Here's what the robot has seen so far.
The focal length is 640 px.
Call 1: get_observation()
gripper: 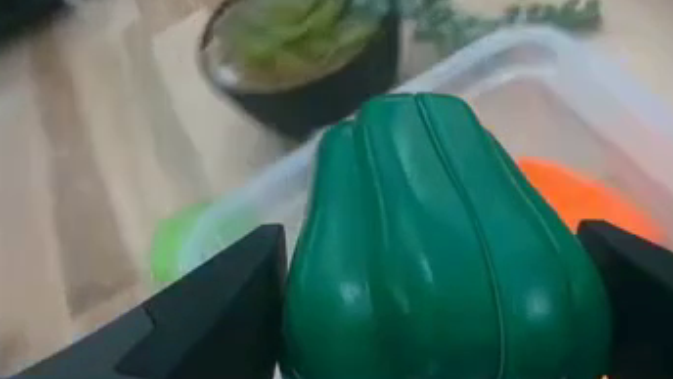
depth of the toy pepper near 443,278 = 8.0 centimeters
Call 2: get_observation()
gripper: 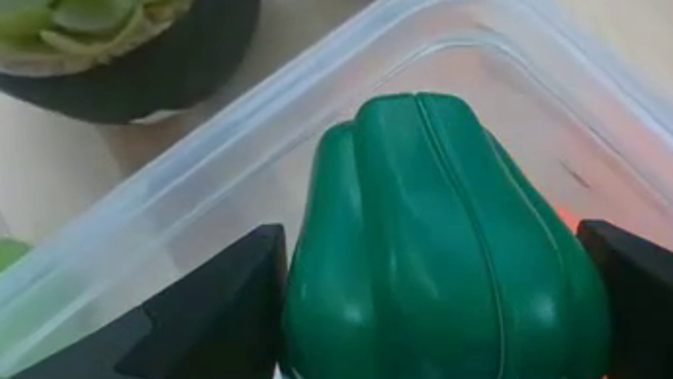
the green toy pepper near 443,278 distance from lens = 8.1 centimeters
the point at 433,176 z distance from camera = 9.1 centimeters
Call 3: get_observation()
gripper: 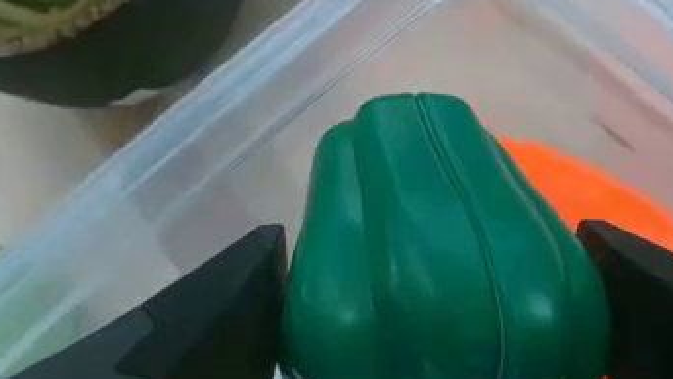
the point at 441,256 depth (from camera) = 8.1 centimeters
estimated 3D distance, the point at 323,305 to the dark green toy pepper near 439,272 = 1.6 centimeters
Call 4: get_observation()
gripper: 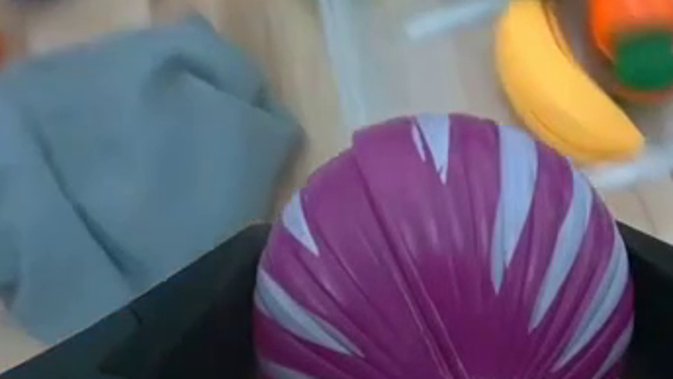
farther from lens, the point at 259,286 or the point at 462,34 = the point at 462,34
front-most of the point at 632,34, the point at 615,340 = the point at 615,340
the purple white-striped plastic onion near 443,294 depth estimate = 7.2 centimeters
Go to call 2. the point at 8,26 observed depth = 16.0 centimeters
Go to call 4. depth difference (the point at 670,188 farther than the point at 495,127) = 19.3 centimeters
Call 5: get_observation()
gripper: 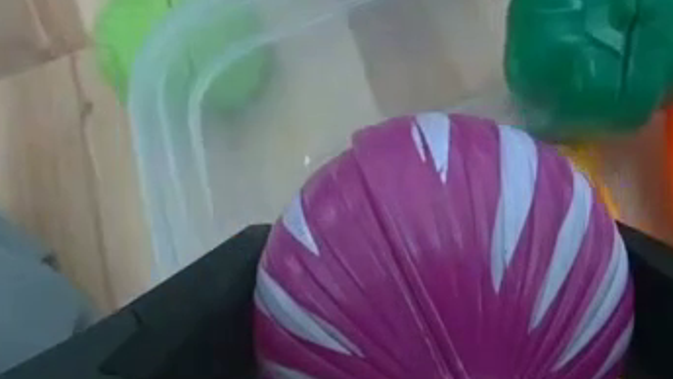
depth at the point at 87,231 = 21.5 centimeters
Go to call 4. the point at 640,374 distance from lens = 8.8 centimeters
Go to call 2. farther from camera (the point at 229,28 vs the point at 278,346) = the point at 229,28
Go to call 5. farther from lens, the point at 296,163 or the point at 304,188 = the point at 296,163
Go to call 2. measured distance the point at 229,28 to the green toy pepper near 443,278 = 14.0 centimeters
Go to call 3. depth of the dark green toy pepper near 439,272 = 7.9 centimeters
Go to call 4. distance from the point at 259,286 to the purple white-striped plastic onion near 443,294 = 2.5 centimeters
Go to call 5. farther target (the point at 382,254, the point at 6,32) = the point at 6,32
